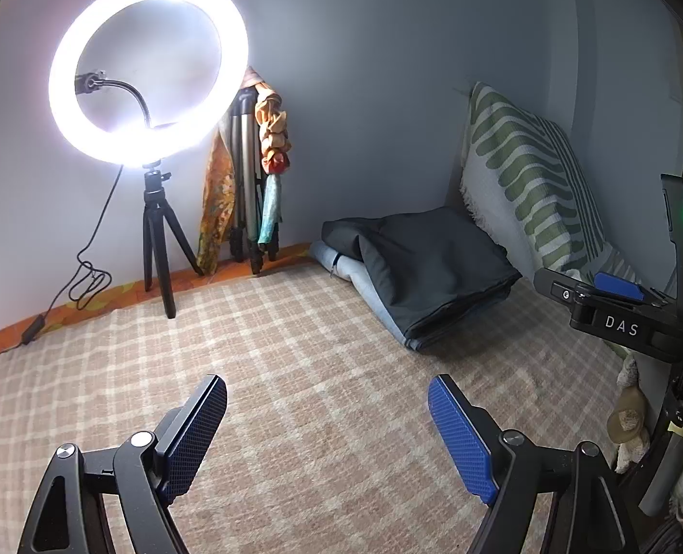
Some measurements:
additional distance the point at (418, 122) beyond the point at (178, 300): 6.1 inches
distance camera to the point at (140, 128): 10.9 inches
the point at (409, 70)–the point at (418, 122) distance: 4.9 inches
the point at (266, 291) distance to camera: 18.5 inches
